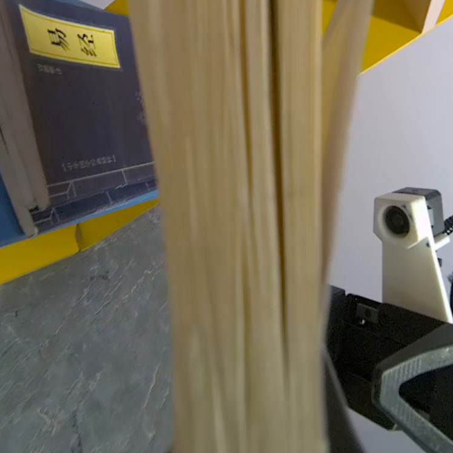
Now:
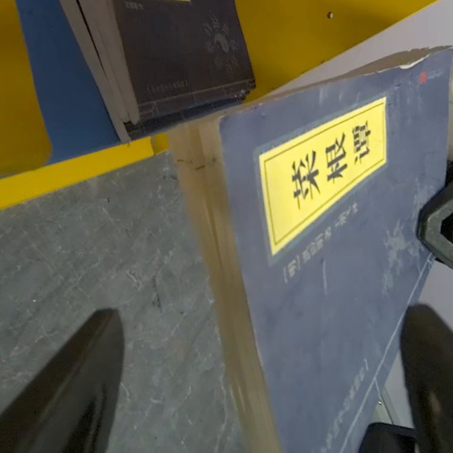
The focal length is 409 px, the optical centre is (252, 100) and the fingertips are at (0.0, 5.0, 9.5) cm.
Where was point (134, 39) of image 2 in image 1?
[47, 107]
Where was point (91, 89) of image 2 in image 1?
out of view
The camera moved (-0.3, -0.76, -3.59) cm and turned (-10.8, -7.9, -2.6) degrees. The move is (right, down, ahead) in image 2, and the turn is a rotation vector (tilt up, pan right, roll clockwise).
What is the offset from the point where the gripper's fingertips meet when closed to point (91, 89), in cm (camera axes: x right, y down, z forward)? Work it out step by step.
Same point in image 1: out of view, so can't triangulate
Depth ~ 29.1 cm
Right of the camera = (x - centre x) * depth / focal length = (91 - 252) * 29.1 / 409 = -11.5 cm
Down from the camera = (y - centre y) * depth / focal length = (89 - 100) * 29.1 / 409 = -0.8 cm
Offset = (right, down, depth) - fingertips = (-11.5, -0.8, 29.1) - (0.0, 5.0, 9.5) = (-11.5, -5.8, 19.6) cm
Between the fingers? no
